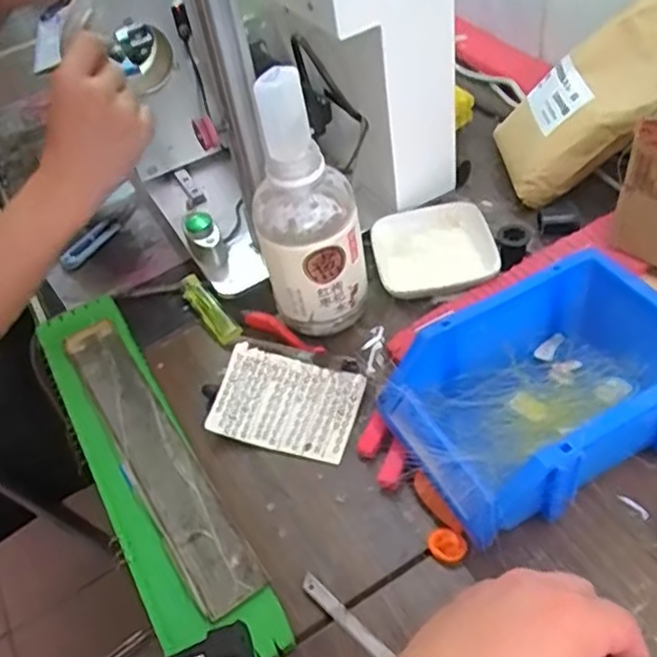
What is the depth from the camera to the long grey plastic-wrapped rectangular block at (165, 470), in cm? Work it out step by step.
Edges: (88, 327), (240, 605)
Actual size parallel to the image plane: about 22.6 cm
Apparent size = sqrt((240 - 88)^2 + (605 - 327)^2) = 317 px
Focal length: about 670 px
Depth = focal length * actual size / apparent size = 670 * 22.6 / 317 = 47.8 cm
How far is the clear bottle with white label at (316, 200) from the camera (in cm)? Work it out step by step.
Edges: (271, 67), (338, 333)
Actual size parallel to the image plane: about 19.8 cm
Apparent size = sqrt((338 - 271)^2 + (333 - 67)^2) = 274 px
Depth = focal length * actual size / apparent size = 670 * 19.8 / 274 = 48.4 cm
